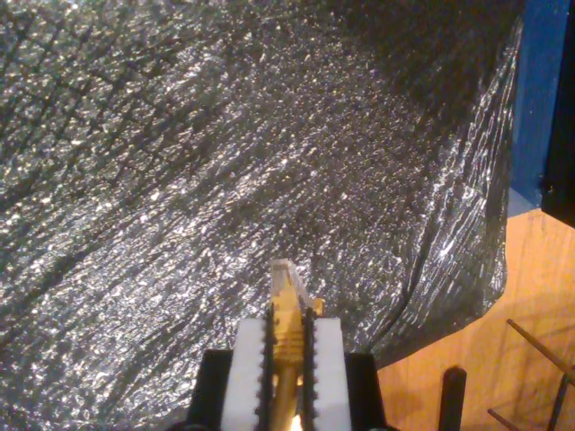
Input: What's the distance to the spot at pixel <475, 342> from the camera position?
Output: About 1778mm.
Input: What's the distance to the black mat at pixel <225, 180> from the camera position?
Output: About 244mm.
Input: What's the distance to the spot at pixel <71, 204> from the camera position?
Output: About 220mm.
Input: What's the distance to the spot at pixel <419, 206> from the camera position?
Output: About 294mm.
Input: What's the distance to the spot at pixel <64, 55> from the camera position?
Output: About 196mm.
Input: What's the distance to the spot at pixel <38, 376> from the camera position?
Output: About 241mm.
